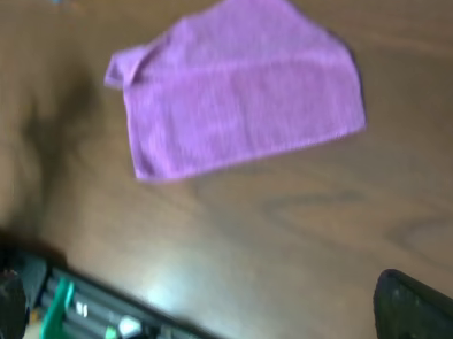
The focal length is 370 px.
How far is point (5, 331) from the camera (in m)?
0.086
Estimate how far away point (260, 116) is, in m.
0.468
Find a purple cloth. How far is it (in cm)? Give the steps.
Location: (242, 89)
Opposite edges: (128, 113), (341, 43)
Size in pixels = √((341 − 128)² + (113 − 43)²) = 224 px
Real size ≈ 29.7 cm
Depth = focal length × real size ÷ size in pixels = 370 × 29.7 ÷ 224 = 49.1 cm
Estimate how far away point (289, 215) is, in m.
0.431
